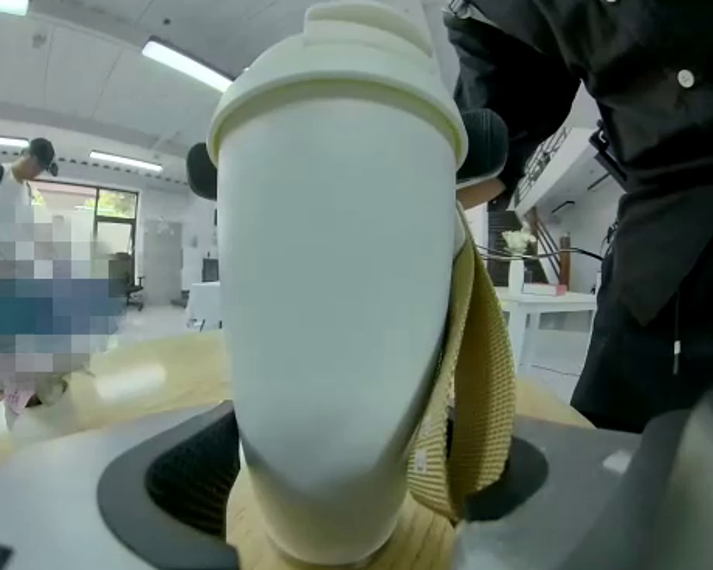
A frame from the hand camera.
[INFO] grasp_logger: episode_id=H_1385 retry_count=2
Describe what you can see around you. A pale tumbler with a lid and a yellowish woven strap stands upright close to the camera on a wooden surface, between the gripper's dark pads. A person in black clothing is on the right, and another person in a dark cap is on the left, partly pixelated. Behind them is a bright white room with ceiling lights, a window and a white table holding a vase of flowers.
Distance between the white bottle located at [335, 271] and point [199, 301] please 2.71 m
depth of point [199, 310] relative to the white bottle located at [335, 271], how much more 2.13 m
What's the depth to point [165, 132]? 2.53 m
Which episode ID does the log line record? The log line records episode ID H_1385.
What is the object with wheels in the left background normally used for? Sitting on
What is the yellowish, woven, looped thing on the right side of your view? A carrying strap
